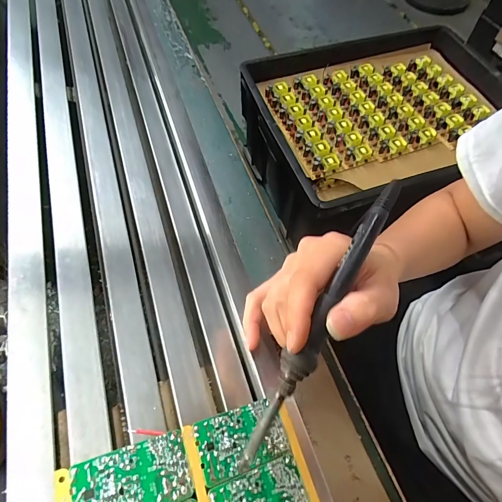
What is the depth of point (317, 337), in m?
0.208
